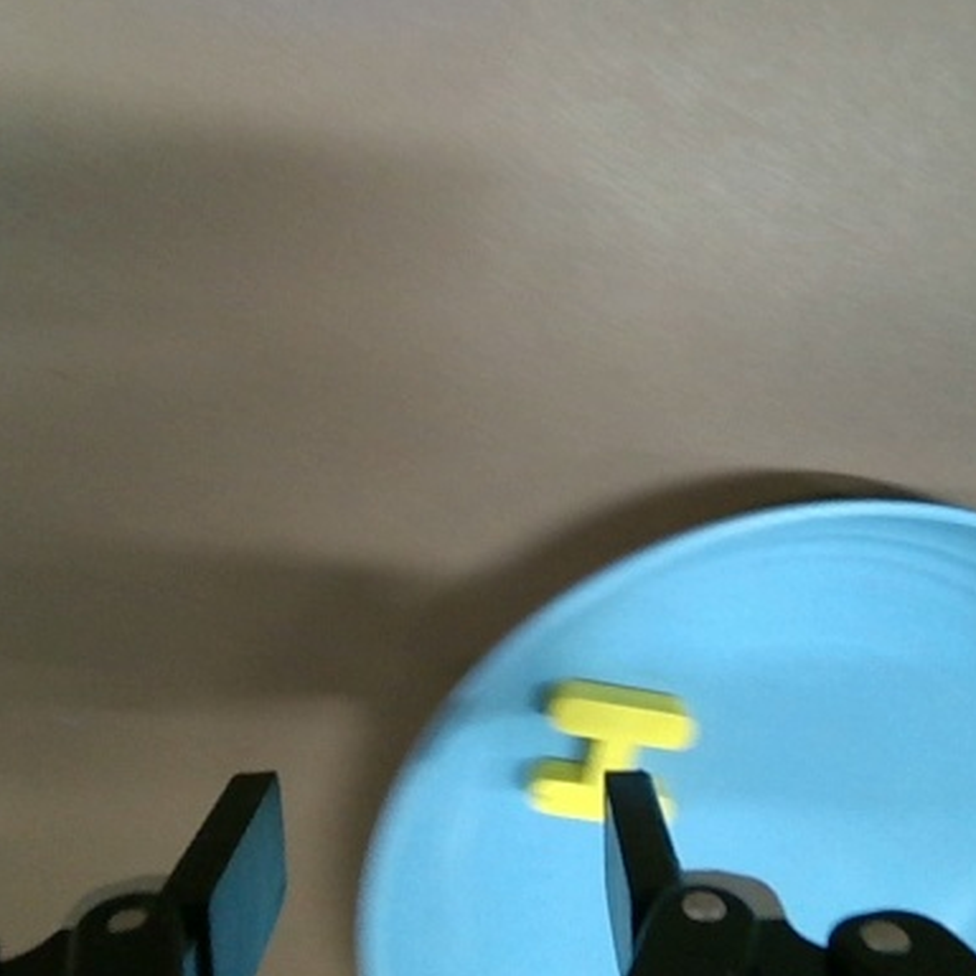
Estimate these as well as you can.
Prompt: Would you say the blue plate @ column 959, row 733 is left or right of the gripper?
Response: right

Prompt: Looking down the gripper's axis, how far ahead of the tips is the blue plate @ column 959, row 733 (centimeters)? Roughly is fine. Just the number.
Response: 6

